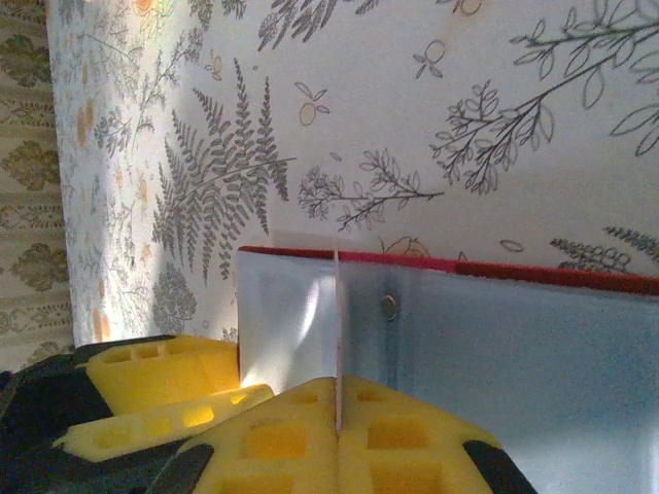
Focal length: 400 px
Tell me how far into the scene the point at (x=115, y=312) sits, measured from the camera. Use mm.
Somewhere near 355 mm.
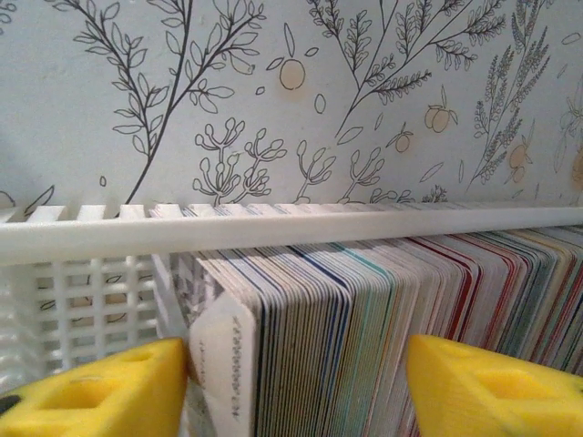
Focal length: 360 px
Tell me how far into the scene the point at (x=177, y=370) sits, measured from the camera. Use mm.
Somewhere near 83 mm.
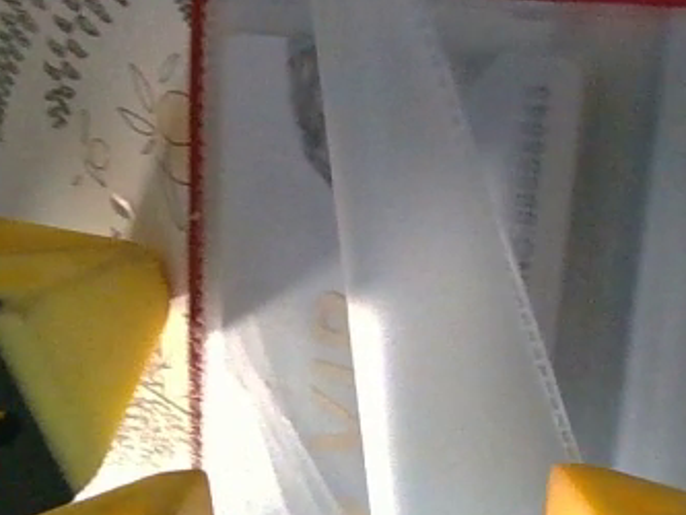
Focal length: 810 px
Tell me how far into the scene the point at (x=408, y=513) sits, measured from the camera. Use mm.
Somewhere near 109 mm.
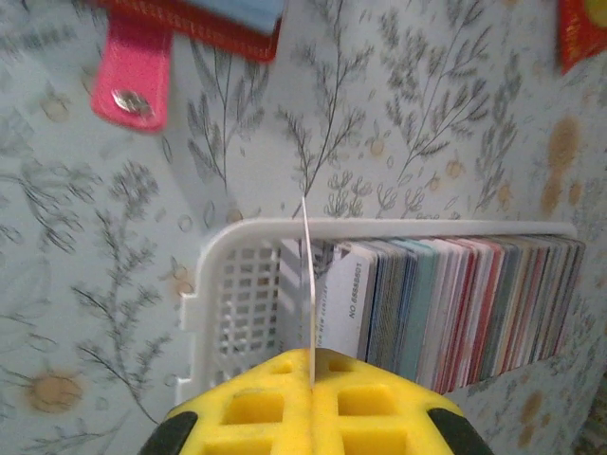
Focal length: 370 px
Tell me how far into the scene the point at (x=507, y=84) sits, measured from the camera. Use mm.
Somewhere near 247 mm.
